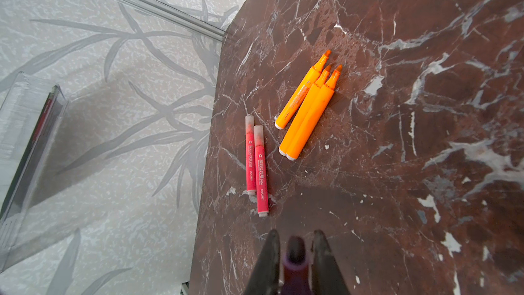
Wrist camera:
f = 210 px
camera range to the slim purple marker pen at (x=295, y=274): 6.8 centimetres
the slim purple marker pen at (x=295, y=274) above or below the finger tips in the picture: below
